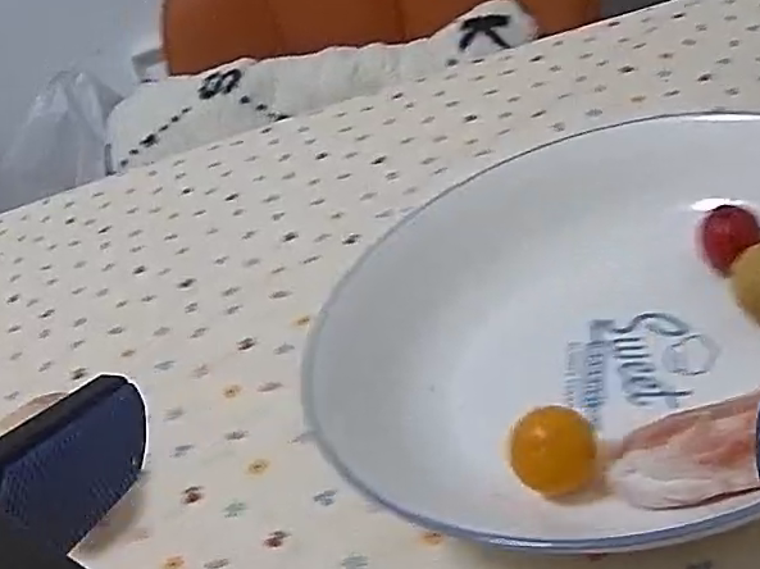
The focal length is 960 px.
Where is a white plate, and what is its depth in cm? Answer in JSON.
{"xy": [483, 299], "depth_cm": 34.5}
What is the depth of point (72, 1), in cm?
178.7
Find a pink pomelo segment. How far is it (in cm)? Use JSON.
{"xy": [688, 453], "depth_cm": 22.7}
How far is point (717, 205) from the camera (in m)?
0.322
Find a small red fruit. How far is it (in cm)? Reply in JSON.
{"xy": [729, 231], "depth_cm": 31.4}
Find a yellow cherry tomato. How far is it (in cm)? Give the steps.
Location: (554, 446)
Opposite edges: (508, 453), (599, 453)
Size in pixels = 599 − 508 = 91 px
True size ≈ 2.5 cm
Distance = focal length × true size ÷ size in pixels = 960 × 2.5 ÷ 91 = 26.4 cm
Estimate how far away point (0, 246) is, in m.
0.576
